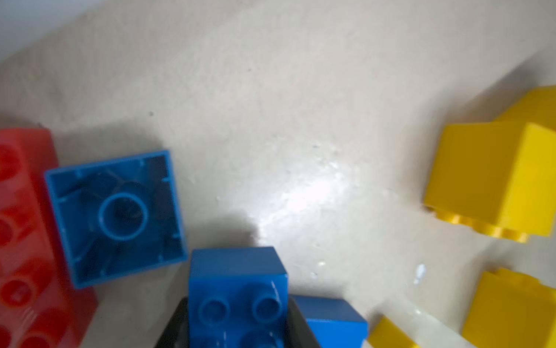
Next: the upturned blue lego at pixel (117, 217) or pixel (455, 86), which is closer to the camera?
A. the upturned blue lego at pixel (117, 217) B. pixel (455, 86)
A.

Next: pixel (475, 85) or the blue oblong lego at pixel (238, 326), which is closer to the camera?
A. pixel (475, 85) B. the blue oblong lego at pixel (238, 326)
B.

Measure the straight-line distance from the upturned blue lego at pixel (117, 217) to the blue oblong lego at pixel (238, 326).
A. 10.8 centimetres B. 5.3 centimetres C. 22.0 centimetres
B.

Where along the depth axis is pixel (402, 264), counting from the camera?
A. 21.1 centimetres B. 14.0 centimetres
B.

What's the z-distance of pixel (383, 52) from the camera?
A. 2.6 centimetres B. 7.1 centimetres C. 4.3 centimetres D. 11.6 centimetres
D.

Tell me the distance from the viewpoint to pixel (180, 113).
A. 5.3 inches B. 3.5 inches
B.

